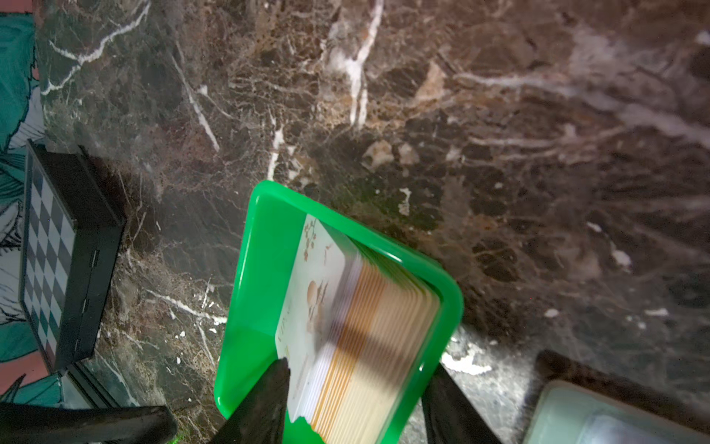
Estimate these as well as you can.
I want to know how far the spot at pixel 368,152 is from the cards at 346,307. Round it. Write numbers in words.
Answer: seven centimetres
Report the depth value at the cards at 346,307. Round it. Write numbers in words.
Answer: ten centimetres
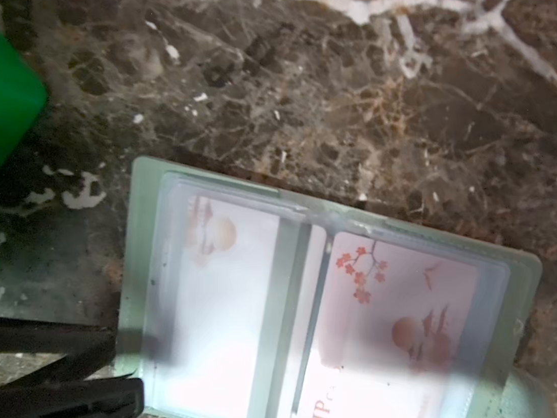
I want to know how far the spot at pixel 221,117 is from the spot at pixel 311,253. Round it. Write numbers in words.
Answer: six centimetres
Report the depth value at the spot at pixel 221,117. Round it. Write numbers in words.
Answer: fifteen centimetres
